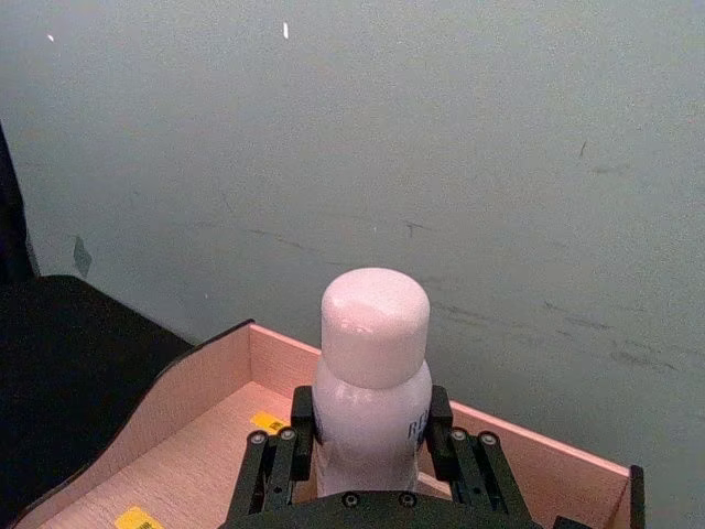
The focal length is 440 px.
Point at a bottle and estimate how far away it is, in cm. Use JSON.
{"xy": [372, 375], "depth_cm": 12.7}
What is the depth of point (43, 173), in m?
0.722
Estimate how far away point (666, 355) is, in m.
0.257
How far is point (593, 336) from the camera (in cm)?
27.9
